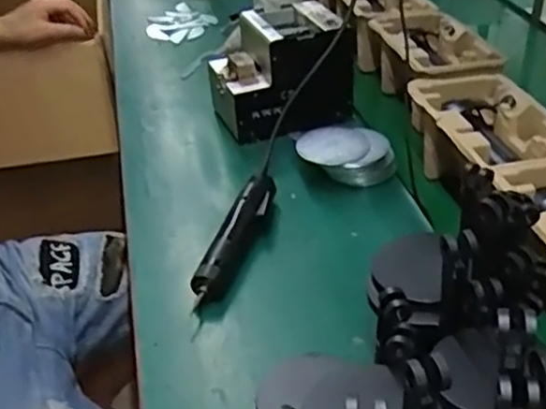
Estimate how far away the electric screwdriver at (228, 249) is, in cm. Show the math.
Opposite edges: (271, 176), (194, 311)
True size across the view: about 17.8 cm
Apparent size = sqrt((271 - 194)^2 + (311 - 176)^2) = 155 px
Focal length: about 680 px
Depth = focal length * true size / apparent size = 680 * 17.8 / 155 = 78.1 cm
